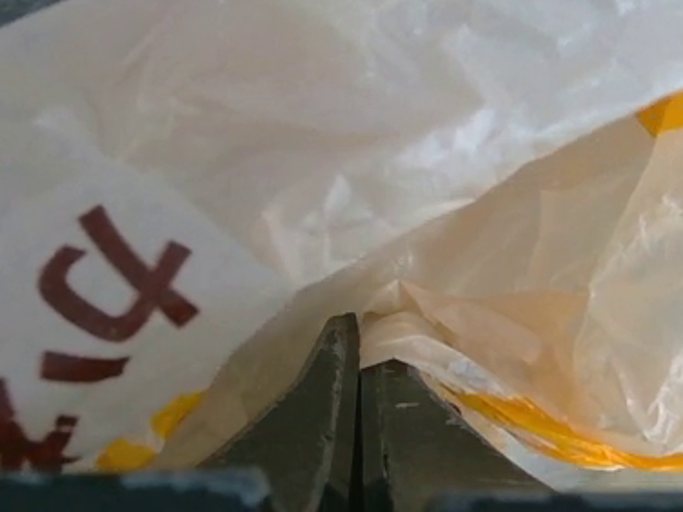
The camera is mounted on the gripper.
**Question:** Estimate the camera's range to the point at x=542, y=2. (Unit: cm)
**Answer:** From where the picture was taken, the point at x=542, y=2 is about 10 centimeters away.

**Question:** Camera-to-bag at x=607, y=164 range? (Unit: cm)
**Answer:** From the lens, the bag at x=607, y=164 is about 12 centimeters away.

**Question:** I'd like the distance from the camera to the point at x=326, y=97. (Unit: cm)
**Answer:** The depth at the point at x=326, y=97 is 10 centimeters.

